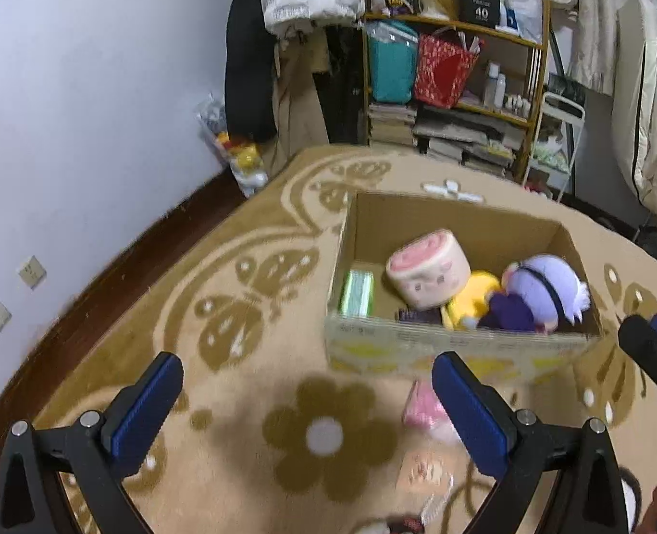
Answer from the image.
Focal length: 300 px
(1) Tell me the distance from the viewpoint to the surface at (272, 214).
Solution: about 464 millimeters
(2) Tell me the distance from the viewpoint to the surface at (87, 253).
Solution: about 788 millimeters
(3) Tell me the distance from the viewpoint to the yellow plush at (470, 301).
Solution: about 272 millimeters
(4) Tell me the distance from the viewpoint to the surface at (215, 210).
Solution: about 1275 millimeters
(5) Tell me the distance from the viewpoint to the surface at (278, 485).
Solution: about 196 millimeters
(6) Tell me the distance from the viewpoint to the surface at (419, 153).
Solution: about 1135 millimeters
